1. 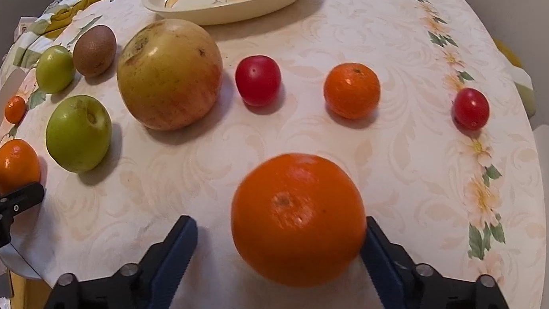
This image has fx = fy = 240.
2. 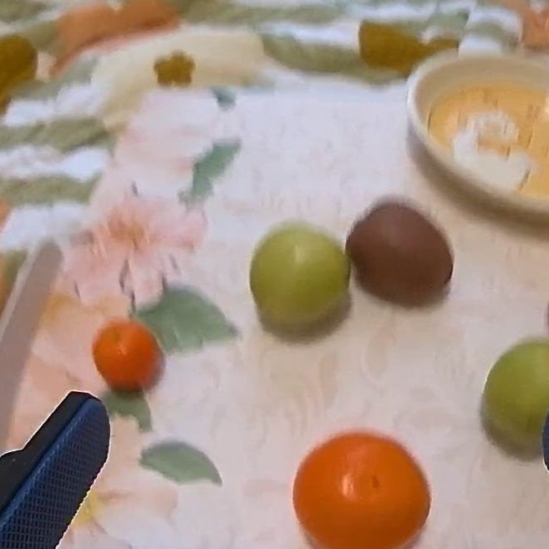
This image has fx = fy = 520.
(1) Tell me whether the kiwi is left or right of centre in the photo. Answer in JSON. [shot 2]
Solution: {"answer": "right"}
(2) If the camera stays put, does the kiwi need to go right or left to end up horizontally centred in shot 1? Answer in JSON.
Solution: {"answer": "right"}
